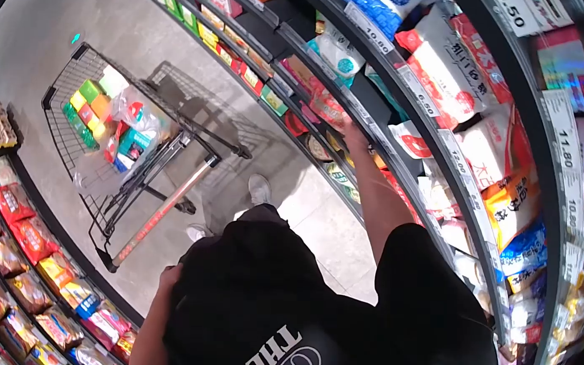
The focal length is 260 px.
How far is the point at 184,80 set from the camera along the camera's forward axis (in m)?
1.320

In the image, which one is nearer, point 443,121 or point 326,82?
point 443,121

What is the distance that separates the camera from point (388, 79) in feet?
1.183

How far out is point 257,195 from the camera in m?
1.347

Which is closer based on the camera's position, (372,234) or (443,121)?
(443,121)

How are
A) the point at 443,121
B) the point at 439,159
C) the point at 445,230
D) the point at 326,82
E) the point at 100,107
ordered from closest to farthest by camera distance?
the point at 443,121
the point at 439,159
the point at 326,82
the point at 445,230
the point at 100,107

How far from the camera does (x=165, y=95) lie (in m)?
1.255

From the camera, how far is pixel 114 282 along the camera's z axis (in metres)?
1.315

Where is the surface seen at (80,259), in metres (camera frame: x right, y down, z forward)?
(-1.413, 0.522, 1.238)

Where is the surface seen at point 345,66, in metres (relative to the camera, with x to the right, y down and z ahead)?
(0.119, -0.247, 0.502)

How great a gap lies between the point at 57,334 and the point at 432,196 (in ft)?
5.683

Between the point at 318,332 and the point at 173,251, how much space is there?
137.2cm

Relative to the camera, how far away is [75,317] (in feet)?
3.182

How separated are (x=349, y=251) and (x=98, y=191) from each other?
1398 millimetres

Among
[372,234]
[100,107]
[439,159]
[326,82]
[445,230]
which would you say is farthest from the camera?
[100,107]

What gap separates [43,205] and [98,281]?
0.692 metres

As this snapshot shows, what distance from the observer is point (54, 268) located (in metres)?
0.990

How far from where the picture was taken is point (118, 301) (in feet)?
4.250

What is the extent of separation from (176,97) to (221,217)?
0.754m

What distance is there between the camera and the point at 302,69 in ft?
2.477

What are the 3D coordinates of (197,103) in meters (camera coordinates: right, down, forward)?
(-0.529, -0.461, 1.348)

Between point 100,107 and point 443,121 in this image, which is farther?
point 100,107

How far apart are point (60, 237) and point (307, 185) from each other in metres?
1.703
